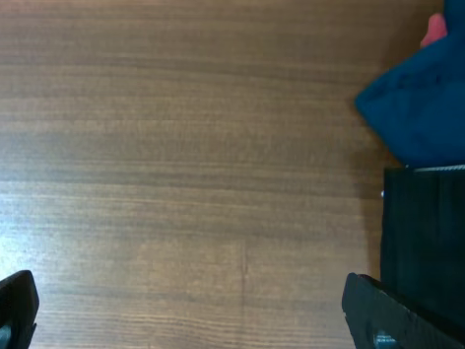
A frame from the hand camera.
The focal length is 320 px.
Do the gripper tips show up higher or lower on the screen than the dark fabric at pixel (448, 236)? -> The gripper tips are lower in the camera image.
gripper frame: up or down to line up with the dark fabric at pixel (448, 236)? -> It's down in the gripper's frame.
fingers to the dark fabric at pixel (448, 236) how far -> Close to 25.7 centimeters.
